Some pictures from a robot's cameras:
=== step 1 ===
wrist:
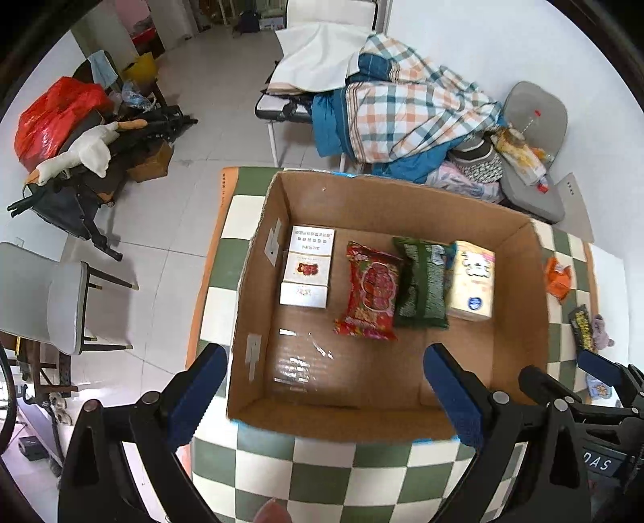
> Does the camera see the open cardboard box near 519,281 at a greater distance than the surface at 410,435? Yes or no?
yes
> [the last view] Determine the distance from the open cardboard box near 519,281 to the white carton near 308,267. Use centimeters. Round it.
29
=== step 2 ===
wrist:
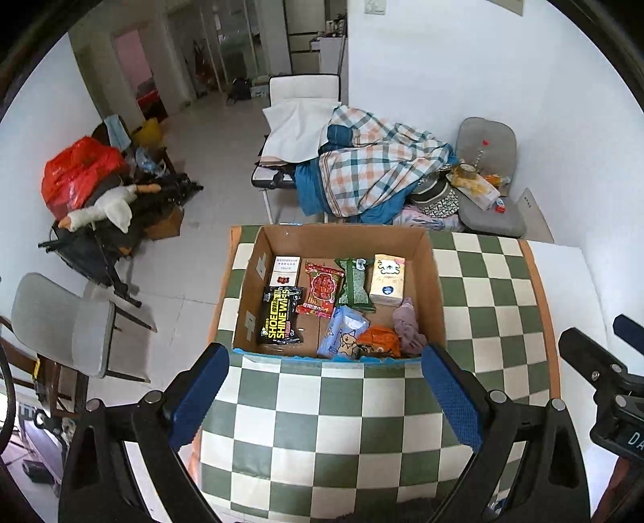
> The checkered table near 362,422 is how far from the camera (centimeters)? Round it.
39
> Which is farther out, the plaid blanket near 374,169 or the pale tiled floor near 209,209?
pale tiled floor
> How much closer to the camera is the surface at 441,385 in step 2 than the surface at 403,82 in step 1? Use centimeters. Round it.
56
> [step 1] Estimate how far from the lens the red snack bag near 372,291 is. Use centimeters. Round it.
28
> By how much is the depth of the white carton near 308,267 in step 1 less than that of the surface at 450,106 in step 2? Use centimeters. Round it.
58
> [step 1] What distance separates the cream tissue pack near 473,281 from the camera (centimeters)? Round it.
27
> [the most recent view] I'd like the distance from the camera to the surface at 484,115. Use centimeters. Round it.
86
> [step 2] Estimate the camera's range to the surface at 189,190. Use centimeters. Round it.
173
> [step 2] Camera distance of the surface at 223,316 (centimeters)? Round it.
51
